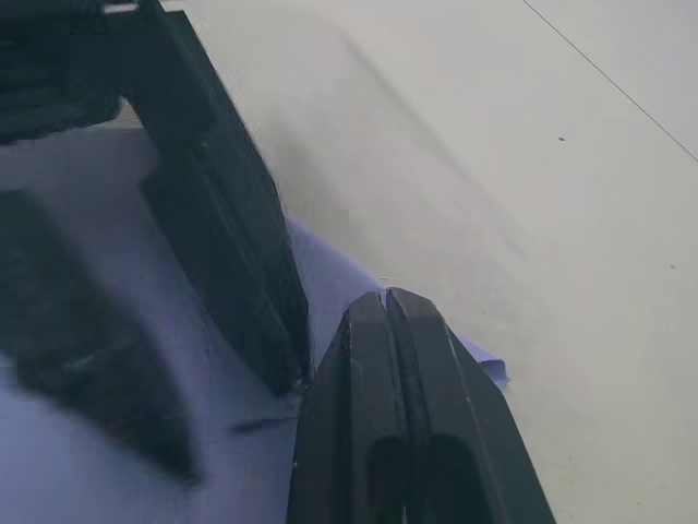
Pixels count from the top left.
1. Compute the depth of point (362, 95) in camera coordinates. A rough figure will do. Don't use digits.
seven inches
2. delta depth point (179, 43) vs point (434, 404)? A rough figure will do. Don't use digits.
one inch
3. What's the camera's distance to point (380, 143)? A rough figure will do. Don't use digits.
six inches
4. Need depth of point (515, 262) from the camera. A rough figure will do. Don't use digits.
six inches
5. farther from camera: point (103, 60) than point (534, 505)? Return a boolean.
true
6. distance from point (179, 43) to point (534, 505)? A rough figure will do. Don't use digits.
four inches
